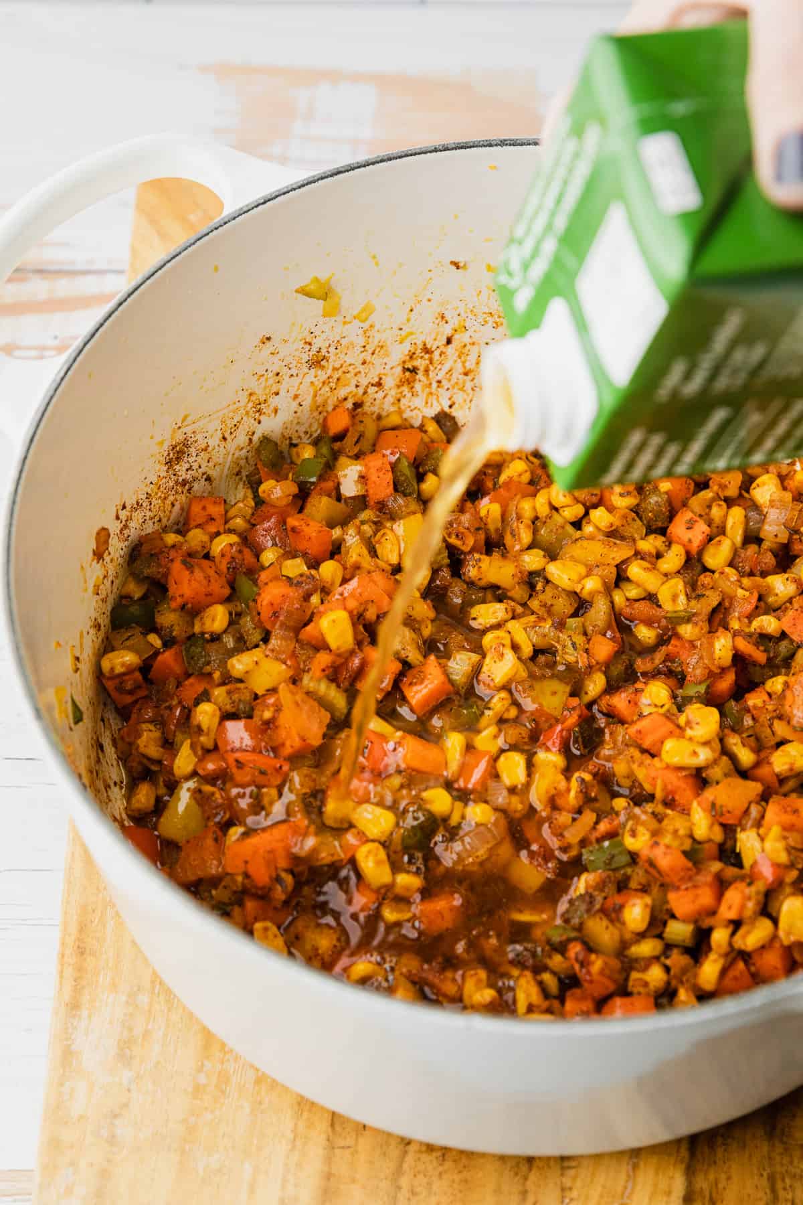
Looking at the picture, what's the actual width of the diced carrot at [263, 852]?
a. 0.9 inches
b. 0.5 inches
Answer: b. 0.5 inches
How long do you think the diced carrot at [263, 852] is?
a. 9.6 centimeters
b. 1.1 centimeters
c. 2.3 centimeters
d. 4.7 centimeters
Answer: c. 2.3 centimeters
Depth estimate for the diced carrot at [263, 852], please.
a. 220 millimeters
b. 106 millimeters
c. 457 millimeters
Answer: c. 457 millimeters
